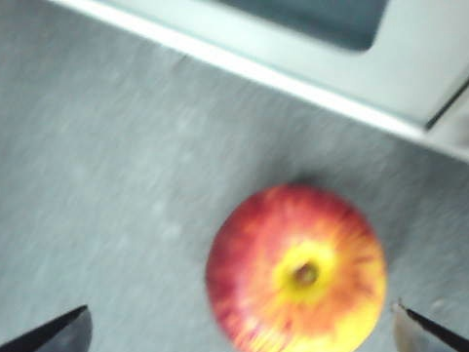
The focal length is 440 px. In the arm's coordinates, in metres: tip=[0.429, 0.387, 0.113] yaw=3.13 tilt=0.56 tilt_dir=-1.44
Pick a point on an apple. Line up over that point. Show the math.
Apple: pixel (296, 278)
Going straight down, the gripper lands at: (253, 317)
Gap right in the picture ~ 0.016 m
Gap up in the picture ~ 0.014 m
Picture right, in the arm's axes = (cos(yaw), sin(yaw)) = (cos(3.13), sin(3.13)) = (-1.000, 0.012)
Picture up, in the arm's axes = (-sin(yaw), cos(yaw)) = (-0.012, -1.000)
Move = gap right * picture right + gap up * picture up = 0.016 * (-1.000, 0.012) + 0.014 * (-0.012, -1.000) = (-0.016, -0.014) m
Goal = tip + move = (0.429, 0.387) + (-0.016, -0.014) = (0.413, 0.373) m
Distance to move = sqrt((-0.016)**2 + (-0.014)**2) = 0.021 m
Lined up to begin with (within 0.02 m)? 0.021 >= 0.02, so no
